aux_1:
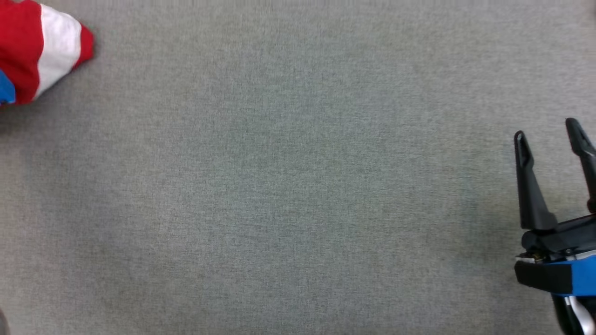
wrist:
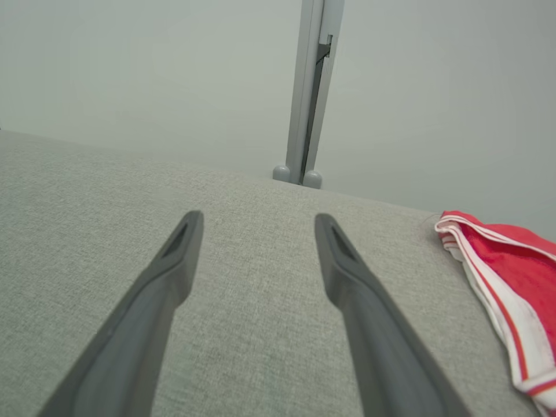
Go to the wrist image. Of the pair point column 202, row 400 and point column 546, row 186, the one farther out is point column 546, row 186.
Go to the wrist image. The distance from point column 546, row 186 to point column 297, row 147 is 0.460 m.
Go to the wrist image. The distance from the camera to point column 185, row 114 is 0.632 m.
